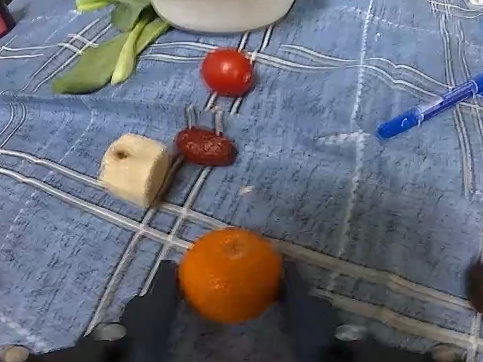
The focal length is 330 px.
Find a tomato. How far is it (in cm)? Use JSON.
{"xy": [226, 72], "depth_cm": 17.5}
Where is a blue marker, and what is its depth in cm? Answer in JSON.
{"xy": [438, 104], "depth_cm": 16.0}
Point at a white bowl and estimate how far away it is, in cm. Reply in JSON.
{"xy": [225, 2], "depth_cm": 19.1}
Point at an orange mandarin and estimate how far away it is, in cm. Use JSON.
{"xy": [229, 274], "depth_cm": 10.1}
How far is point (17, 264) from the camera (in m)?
0.14
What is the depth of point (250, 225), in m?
0.14
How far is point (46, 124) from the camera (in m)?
0.20
